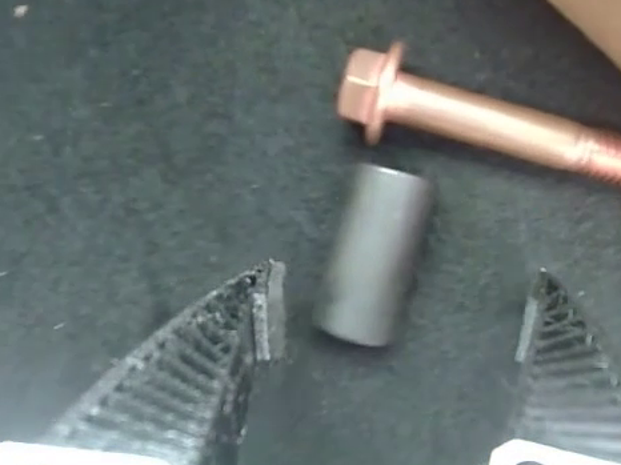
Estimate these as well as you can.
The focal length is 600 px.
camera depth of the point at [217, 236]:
13.9 cm.
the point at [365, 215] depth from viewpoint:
12.1 cm.
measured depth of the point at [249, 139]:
13.5 cm.
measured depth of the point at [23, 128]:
14.8 cm.
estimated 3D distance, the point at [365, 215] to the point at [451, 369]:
4.0 cm.
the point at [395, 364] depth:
13.6 cm.
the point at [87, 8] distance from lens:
14.1 cm.
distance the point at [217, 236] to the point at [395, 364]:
4.9 cm.
